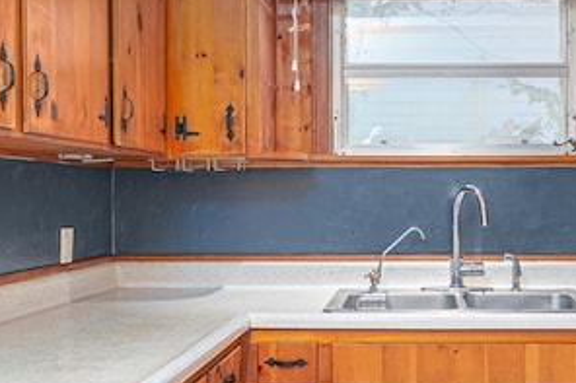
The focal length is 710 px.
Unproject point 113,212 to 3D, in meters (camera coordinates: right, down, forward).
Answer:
(-0.63, 0.08, 2.80)

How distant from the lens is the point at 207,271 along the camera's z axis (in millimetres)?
2726

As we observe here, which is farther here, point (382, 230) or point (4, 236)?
point (382, 230)

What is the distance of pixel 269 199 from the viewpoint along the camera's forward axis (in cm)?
271

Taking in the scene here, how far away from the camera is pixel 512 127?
8.66 feet

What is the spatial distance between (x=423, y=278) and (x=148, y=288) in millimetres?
1006

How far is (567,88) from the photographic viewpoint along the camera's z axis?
2.61 meters

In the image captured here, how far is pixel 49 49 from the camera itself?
5.64 feet

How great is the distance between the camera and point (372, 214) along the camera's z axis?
2.65 meters

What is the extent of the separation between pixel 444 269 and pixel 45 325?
1338 mm

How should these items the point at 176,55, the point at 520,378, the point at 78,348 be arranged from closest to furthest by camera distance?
1. the point at 78,348
2. the point at 520,378
3. the point at 176,55

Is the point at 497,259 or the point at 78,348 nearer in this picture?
the point at 78,348

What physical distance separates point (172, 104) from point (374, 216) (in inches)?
32.1

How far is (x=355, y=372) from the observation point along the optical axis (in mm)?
2077

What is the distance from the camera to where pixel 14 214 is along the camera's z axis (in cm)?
215

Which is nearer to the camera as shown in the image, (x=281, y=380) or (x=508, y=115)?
(x=281, y=380)

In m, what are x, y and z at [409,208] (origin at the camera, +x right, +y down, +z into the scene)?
(0.45, 0.07, 2.62)

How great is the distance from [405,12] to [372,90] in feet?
1.06

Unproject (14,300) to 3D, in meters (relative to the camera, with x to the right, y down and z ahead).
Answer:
(-0.74, 0.30, 2.10)

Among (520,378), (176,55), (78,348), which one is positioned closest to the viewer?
(78,348)

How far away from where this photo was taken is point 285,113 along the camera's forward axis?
108 inches

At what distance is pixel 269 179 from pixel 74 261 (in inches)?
28.3

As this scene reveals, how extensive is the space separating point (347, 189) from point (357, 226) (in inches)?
5.6
